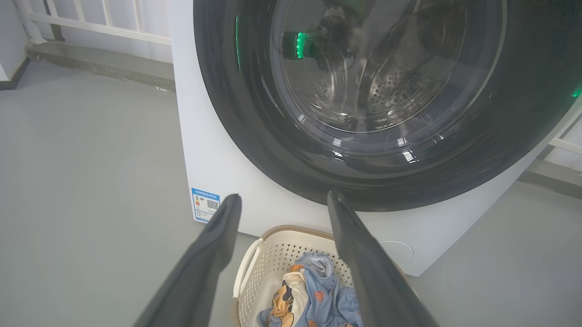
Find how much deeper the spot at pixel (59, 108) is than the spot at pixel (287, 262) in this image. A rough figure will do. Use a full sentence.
The distance from the camera to the spot at pixel (59, 108) exceeds that to the spot at pixel (287, 262) by 42 cm.
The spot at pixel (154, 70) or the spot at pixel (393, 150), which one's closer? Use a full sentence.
For the spot at pixel (393, 150) versus the spot at pixel (154, 70), closer to the camera is the spot at pixel (393, 150).
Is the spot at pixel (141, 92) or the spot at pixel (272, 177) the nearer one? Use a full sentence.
Comparing the spot at pixel (141, 92) and the spot at pixel (272, 177), the smaller distance from the camera belongs to the spot at pixel (272, 177).
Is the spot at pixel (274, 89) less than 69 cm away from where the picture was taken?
Yes.
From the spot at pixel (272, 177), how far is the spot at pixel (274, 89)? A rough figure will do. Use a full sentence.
The 3D distance between the spot at pixel (272, 177) and the spot at pixel (274, 89) comes to 15 cm.
